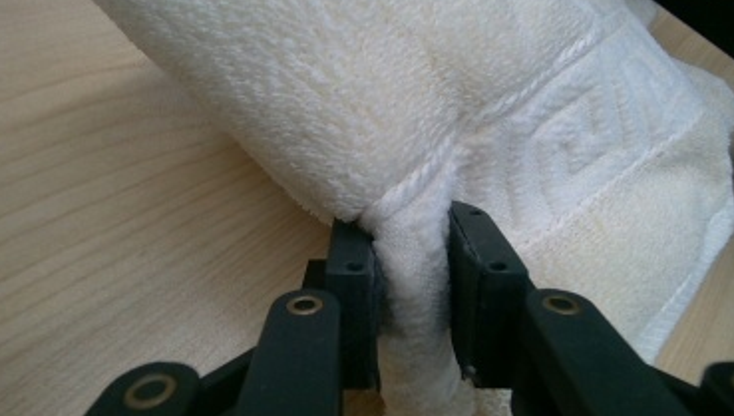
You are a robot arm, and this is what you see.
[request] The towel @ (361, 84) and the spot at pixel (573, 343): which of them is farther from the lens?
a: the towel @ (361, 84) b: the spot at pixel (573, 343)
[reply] a
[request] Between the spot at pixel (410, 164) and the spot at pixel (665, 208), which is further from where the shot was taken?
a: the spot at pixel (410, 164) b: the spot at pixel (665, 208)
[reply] b
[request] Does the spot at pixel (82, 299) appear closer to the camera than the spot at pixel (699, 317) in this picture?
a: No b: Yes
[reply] b
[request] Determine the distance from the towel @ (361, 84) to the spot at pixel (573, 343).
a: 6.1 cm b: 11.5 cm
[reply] a
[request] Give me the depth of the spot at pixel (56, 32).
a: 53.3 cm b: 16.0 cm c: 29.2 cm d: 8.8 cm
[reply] b
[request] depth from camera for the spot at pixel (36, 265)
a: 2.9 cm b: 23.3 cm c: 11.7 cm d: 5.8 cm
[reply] c
